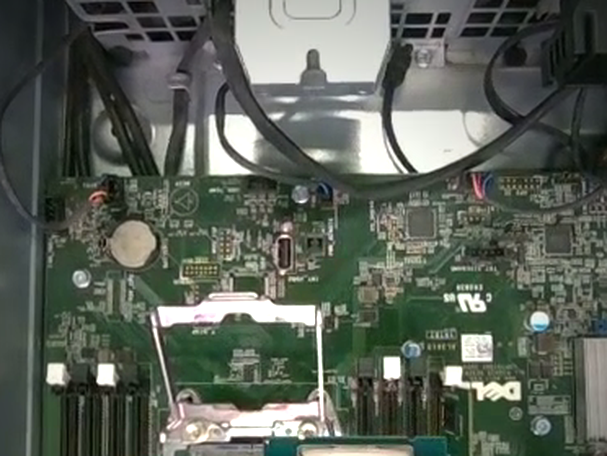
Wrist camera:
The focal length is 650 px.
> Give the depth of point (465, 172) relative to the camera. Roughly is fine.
27 centimeters.
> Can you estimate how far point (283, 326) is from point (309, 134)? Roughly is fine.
9 centimeters.
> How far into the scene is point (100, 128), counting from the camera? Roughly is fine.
31 centimeters.
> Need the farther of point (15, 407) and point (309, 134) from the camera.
Point (309, 134).
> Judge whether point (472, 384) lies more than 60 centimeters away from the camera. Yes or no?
No.
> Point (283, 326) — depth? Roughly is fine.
27 centimeters.
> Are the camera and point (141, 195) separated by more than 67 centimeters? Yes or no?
No.
